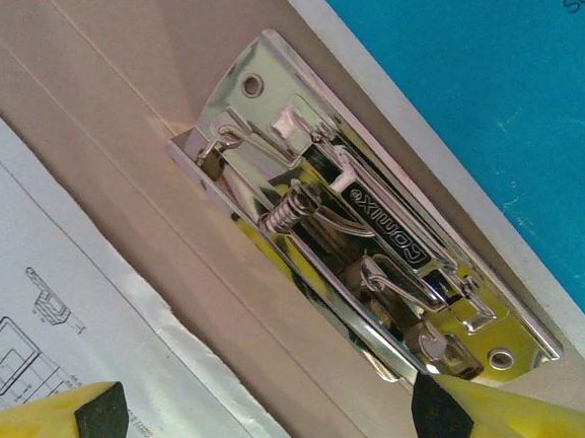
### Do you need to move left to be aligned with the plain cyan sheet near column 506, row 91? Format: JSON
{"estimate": false}

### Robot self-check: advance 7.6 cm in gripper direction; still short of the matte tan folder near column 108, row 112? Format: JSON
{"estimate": false}

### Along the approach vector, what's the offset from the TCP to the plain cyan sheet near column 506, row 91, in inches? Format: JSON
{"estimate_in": 0.4}

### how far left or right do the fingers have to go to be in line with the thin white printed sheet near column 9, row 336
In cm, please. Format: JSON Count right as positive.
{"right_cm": -10.3}

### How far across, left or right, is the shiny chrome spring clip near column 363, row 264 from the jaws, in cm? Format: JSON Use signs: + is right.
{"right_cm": 2.2}

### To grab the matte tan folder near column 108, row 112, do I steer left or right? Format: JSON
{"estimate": "left"}

